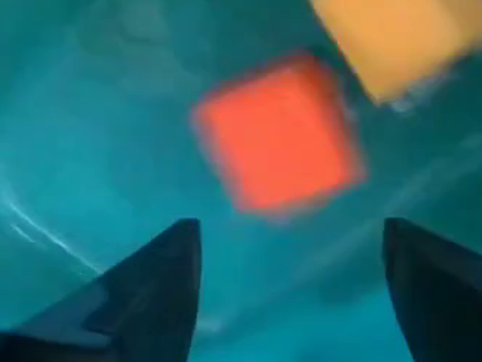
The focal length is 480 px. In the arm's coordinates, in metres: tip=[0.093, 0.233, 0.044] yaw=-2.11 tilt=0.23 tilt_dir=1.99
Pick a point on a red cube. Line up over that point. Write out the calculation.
Red cube: pixel (279, 153)
Spot straight below the gripper: (301, 203)
Offset right in the picture ~ -0.006 m
Offset up in the picture ~ 0.014 m
Picture right, in the arm's axes = (cos(yaw), sin(yaw)) = (cos(-2.11), sin(-2.11)) = (-0.513, -0.858)
Picture up, in the arm's axes = (-sin(yaw), cos(yaw)) = (0.858, -0.513)
Move = offset right * picture right + offset up * picture up = -0.006 * (-0.513, -0.858) + 0.014 * (0.858, -0.513) = (0.015, -0.002) m
Target = tip + move = (0.093, 0.233) + (0.015, -0.002) = (0.108, 0.231) m
Length of the move = sqrt(0.015**2 + (-0.002)**2) = 0.015 m
Lined up to begin with (within 0.02 m)? 0.015 < 0.02, so yes
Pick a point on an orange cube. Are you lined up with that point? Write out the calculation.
Orange cube: pixel (402, 0)
Spot straight below the gripper: (301, 203)
Offset right in the picture ~ 0.017 m
Offset up in the picture ~ 0.049 m
Picture right, in the arm's axes = (cos(yaw), sin(yaw)) = (cos(-2.11), sin(-2.11)) = (-0.513, -0.858)
Picture up, in the arm's axes = (-sin(yaw), cos(yaw)) = (0.858, -0.513)
Move = offset right * picture right + offset up * picture up = 0.017 * (-0.513, -0.858) + 0.049 * (0.858, -0.513) = (0.033, -0.040) m
Target = tip + move = (0.093, 0.233) + (0.033, -0.040) = (0.126, 0.193) m
Length of the move = sqrt(0.033**2 + (-0.040)**2) = 0.052 m
Lined up (within 0.02 m)? 0.052 >= 0.02, so no
